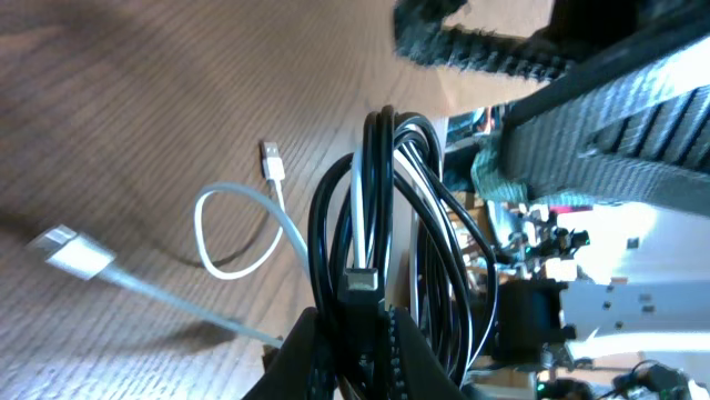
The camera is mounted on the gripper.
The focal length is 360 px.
**For this image, determine the depth of the spot at 60,217. Use millimeters. Digits only.**
139

**Could you estimate how far the spot at 79,176 is from the camera, in millimeters? Digits only.**
147

**Please estimate how far the spot at 291,20 lies from the spot at 60,217. Use millimeters. Digits only.**
240

**Estimate the camera's range to the spot at 269,59. Use millimeters. Digits only.**
271

**Depth reading at the spot at 129,96, in millimeters? Digits only.**
171

**Say which is nearer to the lens: the spot at 396,360 or the spot at 196,146.**
spot at 396,360

